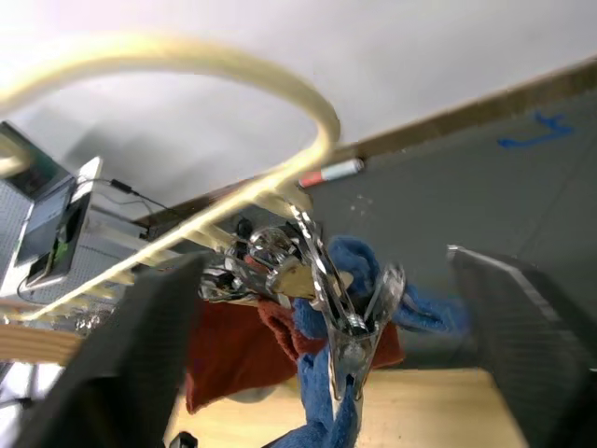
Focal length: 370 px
Operator: What is the depth separation between pixel 550,325 and pixel 355,330, the farther of the two?
Robot: The gap is 3.6 cm.
Operator: How far is it from pixel 12,163 over to pixel 355,330?
Robot: It's about 130.6 cm.
Operator: Pixel 557,123 and pixel 19,140: how much farther off is the second one?
Robot: 21.5 cm more distance.
Operator: Tell me the distance between the camera and pixel 589,86.
Robot: It's 87.4 cm away.
Operator: Is pixel 12,163 more distant from the camera than 200 cm?
Robot: no
Operator: At what distance from the camera does pixel 529,320 appear?
Robot: 7.2 cm from the camera.
